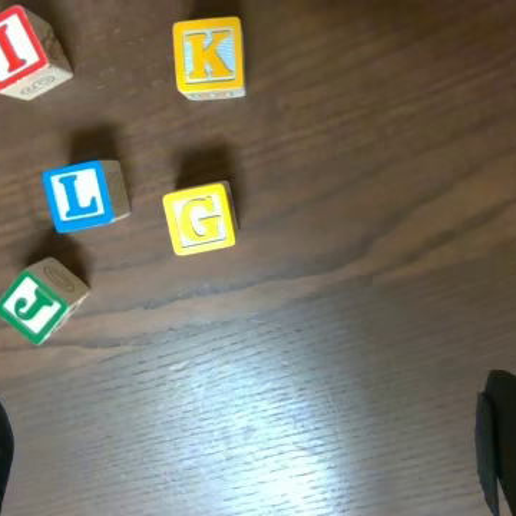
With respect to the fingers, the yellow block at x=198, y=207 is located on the left.
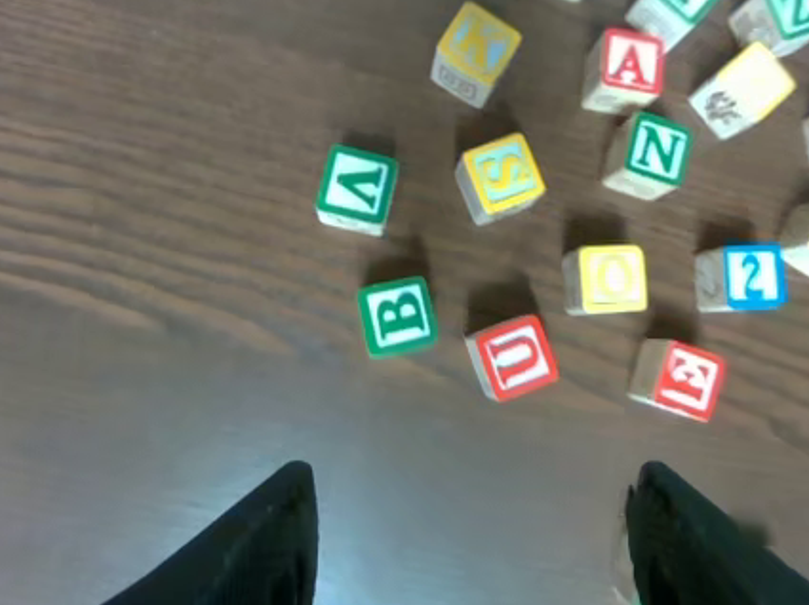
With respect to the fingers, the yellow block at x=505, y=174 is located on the right.
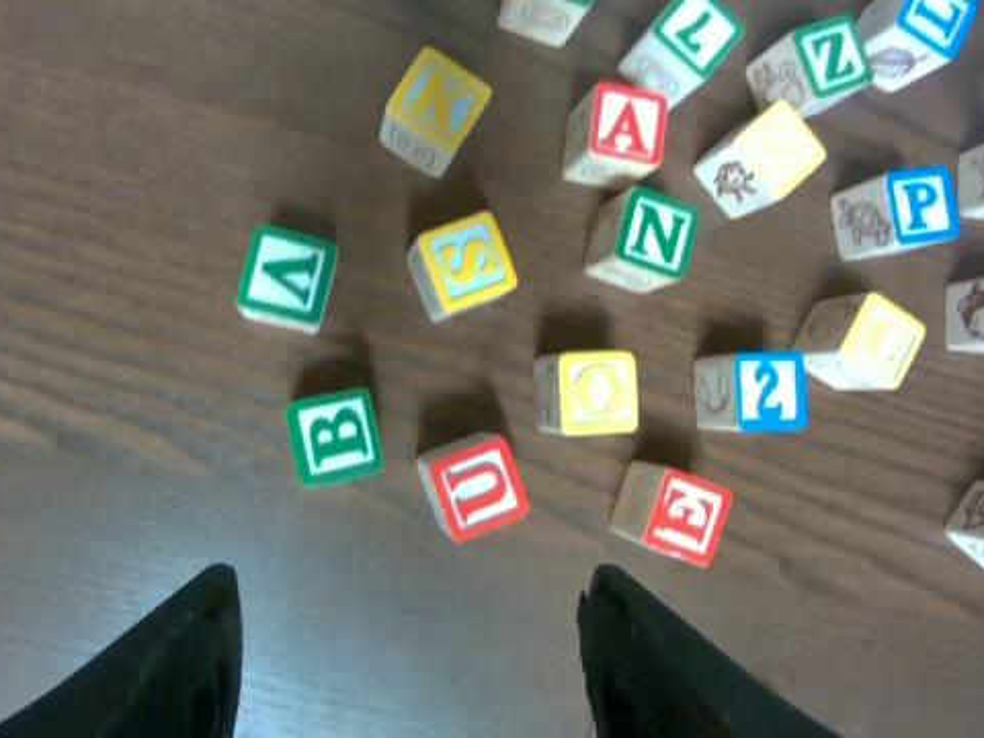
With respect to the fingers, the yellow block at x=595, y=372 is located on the right.
